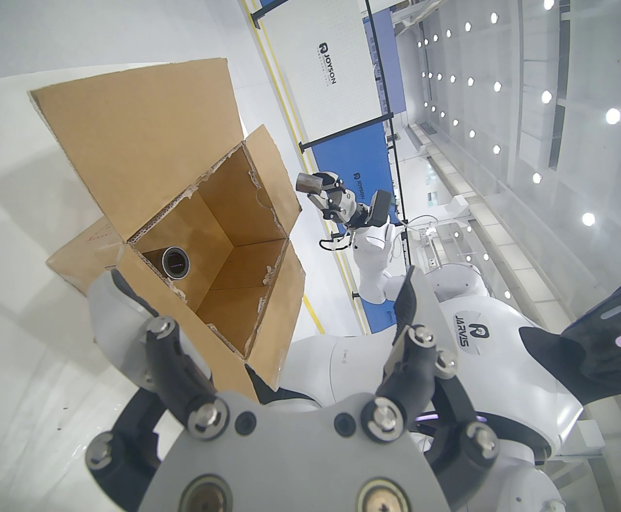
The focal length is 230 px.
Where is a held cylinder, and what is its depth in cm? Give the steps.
Pixel: (309, 182)
Opposite edges: (295, 181), (322, 186)
Apparent span = √((322 - 295)² + (186 - 181)²) = 27 px
True span ≈ 5.7 cm
Depth = focal length × true span / apparent span = 230 × 5.7 / 27 = 48.6 cm
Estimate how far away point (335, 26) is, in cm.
211.1
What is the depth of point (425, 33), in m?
5.561
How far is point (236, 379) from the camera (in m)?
0.315
